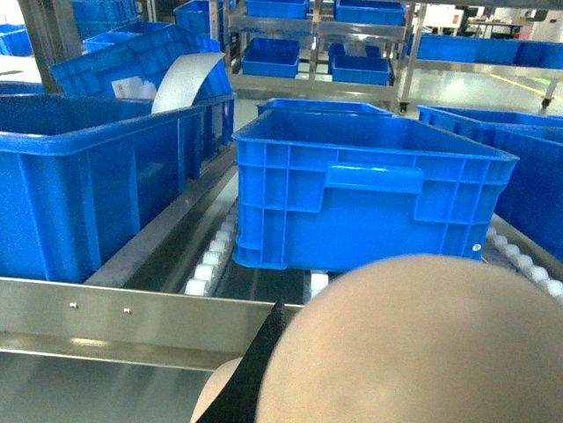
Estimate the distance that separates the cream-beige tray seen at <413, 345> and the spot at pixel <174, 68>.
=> Looks like 0.793 m.
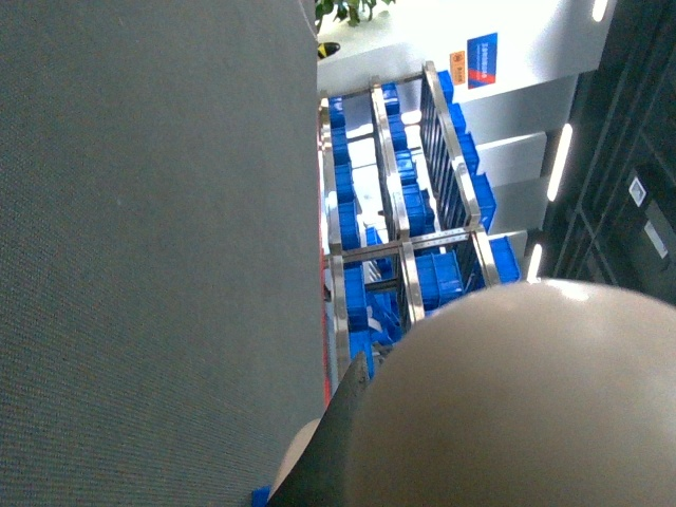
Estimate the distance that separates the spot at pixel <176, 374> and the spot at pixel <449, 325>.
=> Looks like 0.258 m.
